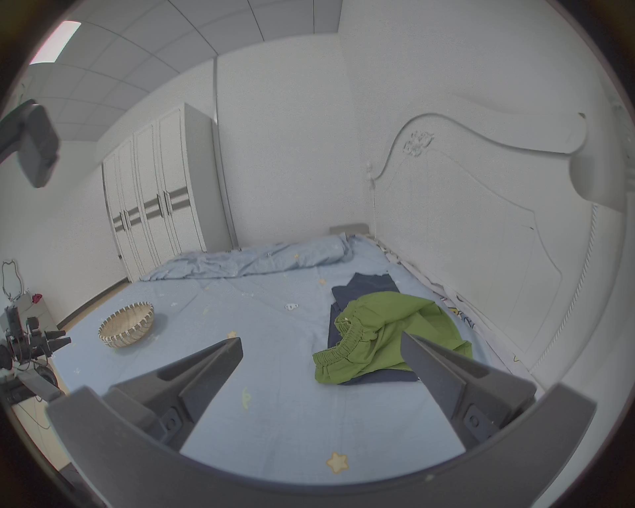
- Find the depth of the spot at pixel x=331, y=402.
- ~27.3 centimeters
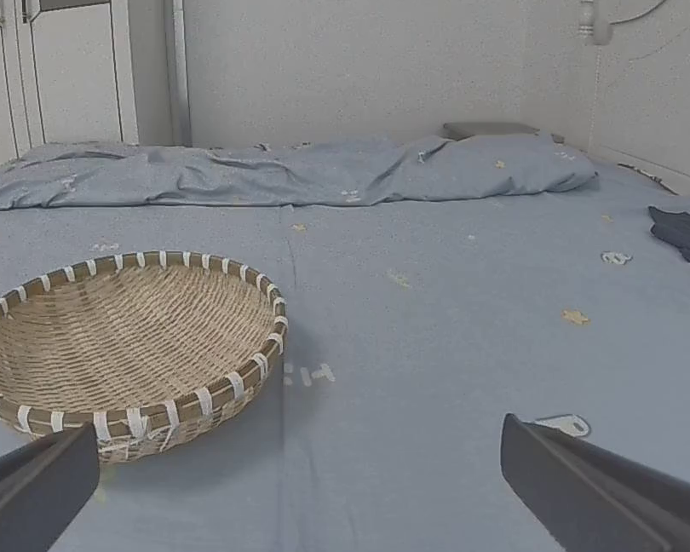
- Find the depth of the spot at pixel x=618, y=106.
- ~123.4 centimeters
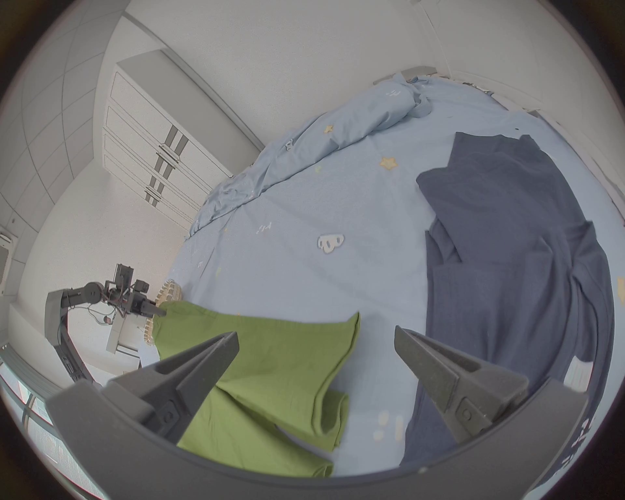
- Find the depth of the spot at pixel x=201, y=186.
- ~136.8 centimeters
